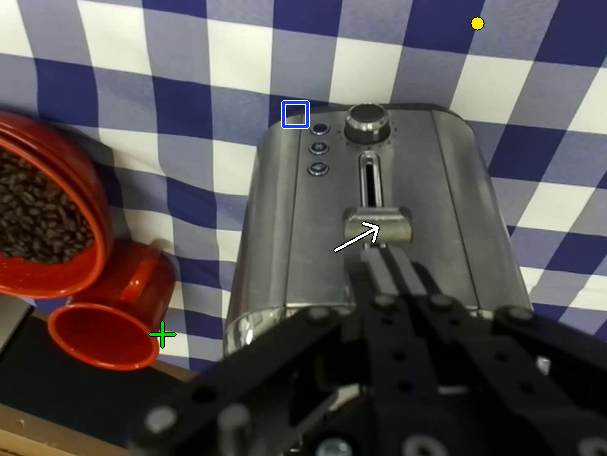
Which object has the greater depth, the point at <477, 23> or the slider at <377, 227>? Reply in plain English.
The farther one is the point at <477, 23>.

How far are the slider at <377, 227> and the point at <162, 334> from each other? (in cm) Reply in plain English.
39.0 cm or so.

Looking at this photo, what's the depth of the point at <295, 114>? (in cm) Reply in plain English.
Its depth is about 30.1 cm.

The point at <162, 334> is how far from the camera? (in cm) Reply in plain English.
Close to 51.3 cm.

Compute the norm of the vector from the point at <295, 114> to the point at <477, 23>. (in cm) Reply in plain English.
They're about 11.9 cm apart.

